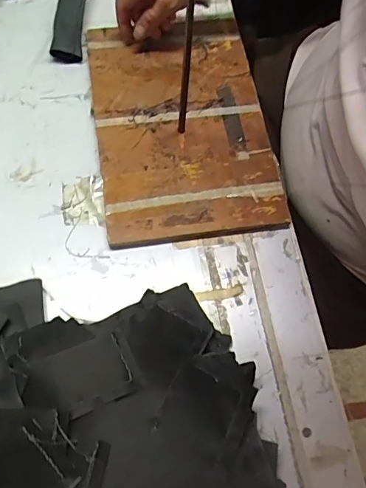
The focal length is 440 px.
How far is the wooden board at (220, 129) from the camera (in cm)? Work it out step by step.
Endpoints: (180, 22), (206, 236)
True size ~ 22.8 cm
Size in the image = sqrt((206 - 180)**2 + (236 - 22)**2) = 216 px
Distance from the camera = focal length * true size / size in the image = 440 * 22.8 / 216 = 46.4 cm
